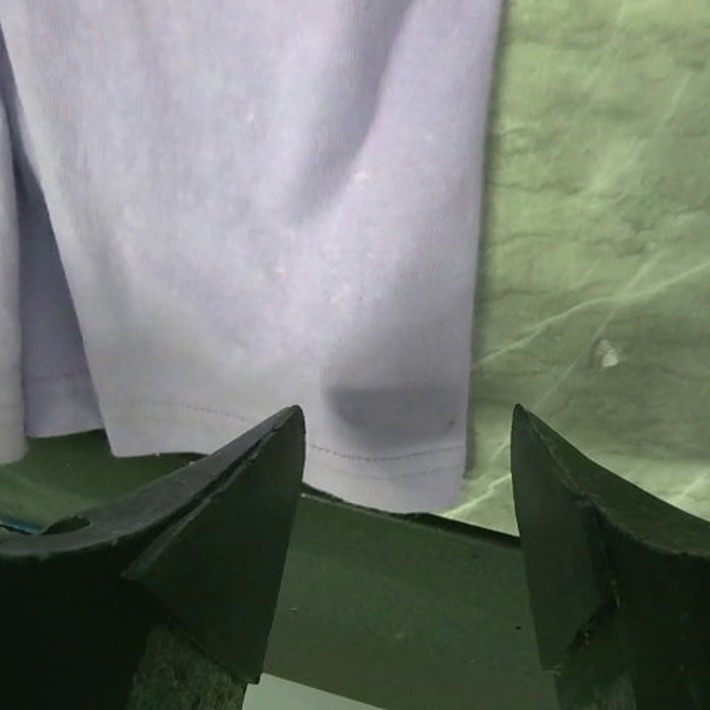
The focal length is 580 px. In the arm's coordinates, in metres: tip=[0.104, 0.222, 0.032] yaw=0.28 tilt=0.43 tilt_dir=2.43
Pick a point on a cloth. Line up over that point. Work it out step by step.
Cloth: at (212, 203)
Going straight down, the gripper lands at: (426, 381)
Error right in the image ≈ -0.060 m
Error up in the image ≈ 0.047 m
Image right, in the arm's axes = (cos(yaw), sin(yaw)) = (cos(0.28), sin(0.28)) = (0.961, 0.276)
Image up, in the arm's axes = (-sin(yaw), cos(yaw)) = (-0.276, 0.961)
Move = error right · image right + error up · image up = -0.060 · (0.961, 0.276) + 0.047 · (-0.276, 0.961) = (-0.071, 0.029) m
New position = tip + move = (0.104, 0.222) + (-0.071, 0.029) = (0.033, 0.251) m
Distance to move = √((-0.071)² + 0.029²) = 0.077 m
Lined up already (within 0.02 m)? 0.077 ≥ 0.02, so no
